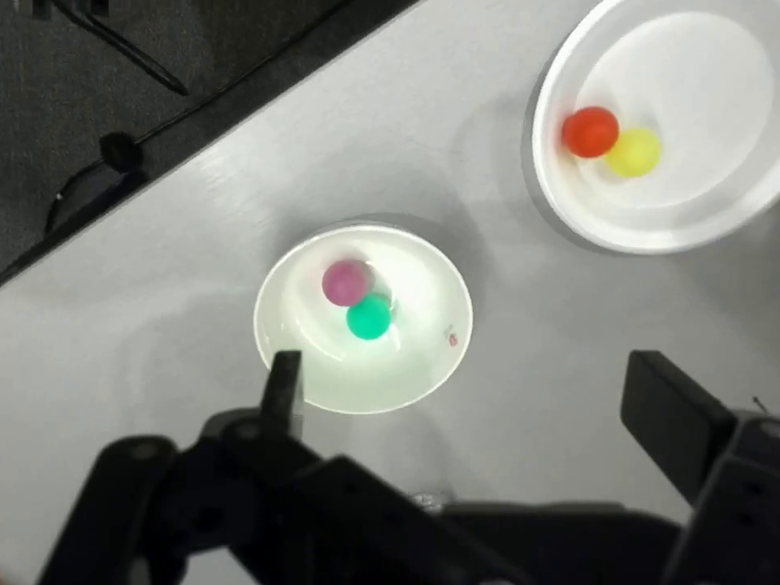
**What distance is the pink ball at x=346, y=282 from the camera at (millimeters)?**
Estimated at 509 millimeters.

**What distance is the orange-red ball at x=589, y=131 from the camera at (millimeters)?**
Estimated at 452 millimeters.

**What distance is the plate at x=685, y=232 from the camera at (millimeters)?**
Estimated at 511 millimeters.

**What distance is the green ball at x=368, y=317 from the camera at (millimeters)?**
Estimated at 522 millimeters.

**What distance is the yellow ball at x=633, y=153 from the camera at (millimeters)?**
Estimated at 468 millimeters.

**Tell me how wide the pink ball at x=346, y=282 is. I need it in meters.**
Just about 0.043 meters.

